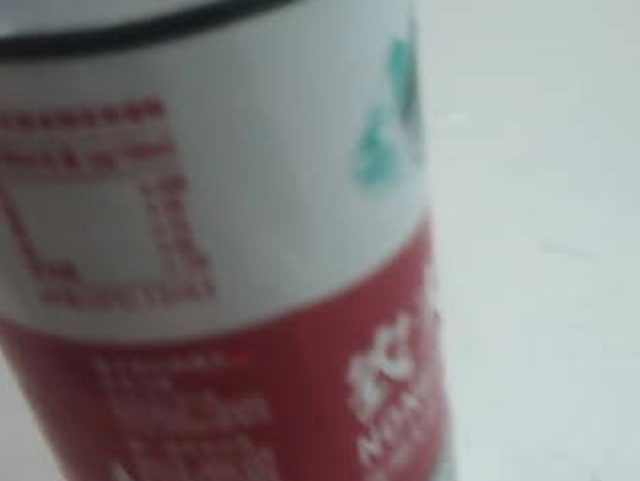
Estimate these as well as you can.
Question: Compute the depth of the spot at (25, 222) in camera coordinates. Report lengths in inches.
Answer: 3.7 in, roughly.

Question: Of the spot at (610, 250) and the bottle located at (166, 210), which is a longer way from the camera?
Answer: It's the spot at (610, 250).

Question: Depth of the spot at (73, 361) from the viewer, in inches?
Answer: Somewhere near 4.2 in.

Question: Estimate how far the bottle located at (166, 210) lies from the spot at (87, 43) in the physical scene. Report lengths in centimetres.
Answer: Straight line: 1.8 cm.

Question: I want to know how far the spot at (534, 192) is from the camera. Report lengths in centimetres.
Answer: 25.2 cm or so.

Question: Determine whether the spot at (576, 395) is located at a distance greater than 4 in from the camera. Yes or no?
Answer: yes

